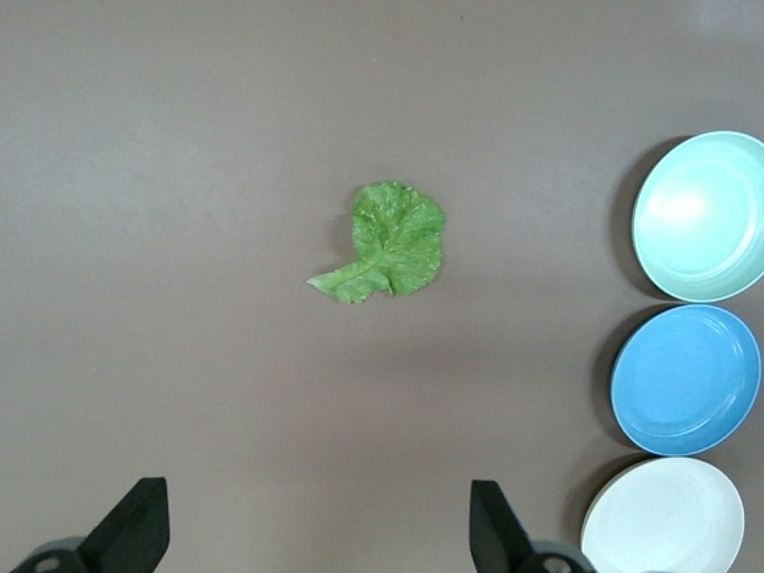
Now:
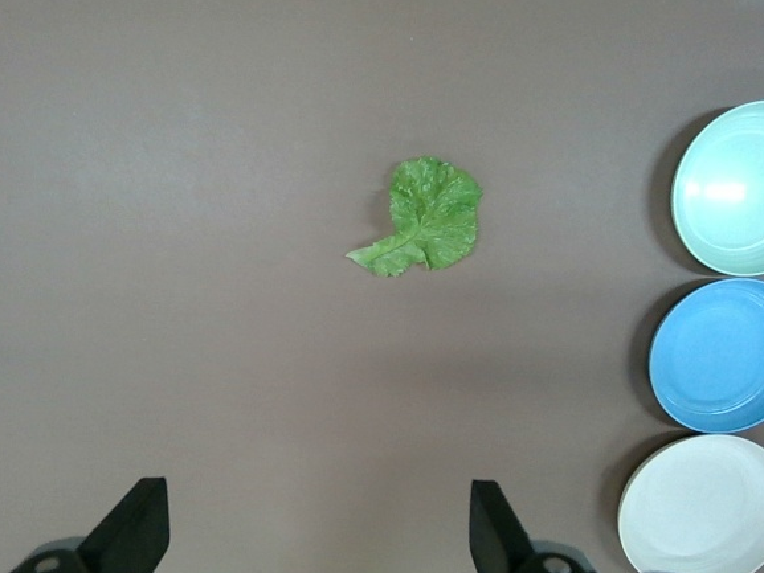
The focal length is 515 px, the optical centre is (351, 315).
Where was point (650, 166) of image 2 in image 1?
[612, 192]
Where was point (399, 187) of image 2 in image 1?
[361, 211]
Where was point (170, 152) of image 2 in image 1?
[119, 173]
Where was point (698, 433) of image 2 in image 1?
[656, 456]
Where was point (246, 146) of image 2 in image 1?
[202, 167]
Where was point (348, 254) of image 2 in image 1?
[309, 281]
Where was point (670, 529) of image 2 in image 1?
[631, 550]
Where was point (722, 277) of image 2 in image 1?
[680, 303]
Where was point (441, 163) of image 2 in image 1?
[405, 188]
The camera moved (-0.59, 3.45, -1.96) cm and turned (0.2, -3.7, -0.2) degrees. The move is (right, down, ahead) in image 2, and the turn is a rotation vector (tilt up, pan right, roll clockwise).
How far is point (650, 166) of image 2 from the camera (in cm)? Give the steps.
Match in image 1: (612, 192)
Lens distortion: small
With the camera's turn undone = (612, 192) rotated by (-0.2, 3.7, 0.2) degrees = (655, 191)
Disparity in y = 191 - 166 = 25 px
Pixels from centre = 191 - 315 = -124 px
Depth = (focal length * move down - pixels from centre * move ahead) / disparity = (515 * 3.45 - (-124) * (-1.96)) / 25 = (1776.75 - 243.04) / 25 = 1533.71 / 25 = 61.3 cm
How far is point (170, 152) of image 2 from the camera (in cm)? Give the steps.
Match in image 1: (119, 173)
Lens distortion: small
With the camera's turn undone = (119, 173) rotated by (-0.2, 3.7, 0.2) degrees = (159, 178)
Disparity in y = 178 - 152 = 26 px
Pixels from centre = 178 - 315 = -137 px
Depth = (focal length * move down - pixels from centre * move ahead) / disparity = (515 * 3.45 - (-137) * (-1.96)) / 26 = (1776.75 - 268.52) / 26 = 1508.23 / 26 = 58.0 cm
